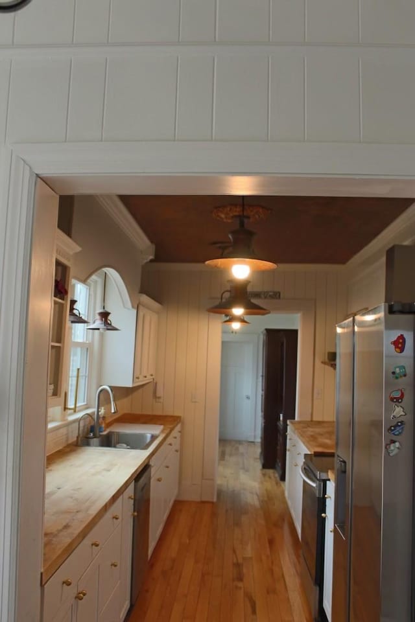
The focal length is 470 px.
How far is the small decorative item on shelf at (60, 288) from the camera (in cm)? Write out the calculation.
Endpoints: (61, 280), (60, 299)
True size ≈ 9.9 cm
Apparent size = √((61 - 60)² + (299 - 280)²) = 19 px
Depth = focal length · true size / apparent size = 470 · 9.9 / 19 = 244.9 cm
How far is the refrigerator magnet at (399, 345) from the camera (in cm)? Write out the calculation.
Endpoints: (400, 333), (399, 354)
True size ≈ 7.6 cm
Apparent size = √((400 - 399)² + (354 - 333)²) = 21 px
Depth = focal length · true size / apparent size = 470 · 7.6 / 21 = 170.1 cm
